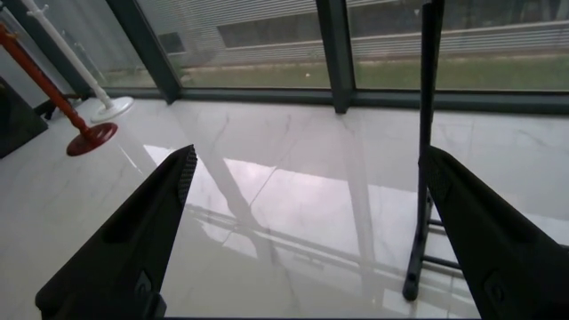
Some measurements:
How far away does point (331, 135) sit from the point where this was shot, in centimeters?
about 114.7 cm
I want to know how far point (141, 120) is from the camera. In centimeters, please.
about 182.3 cm
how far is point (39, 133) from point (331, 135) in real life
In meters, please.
about 2.424 m
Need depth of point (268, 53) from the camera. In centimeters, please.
about 148.1 cm
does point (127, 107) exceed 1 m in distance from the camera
yes
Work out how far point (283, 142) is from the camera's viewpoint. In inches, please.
about 47.6 in
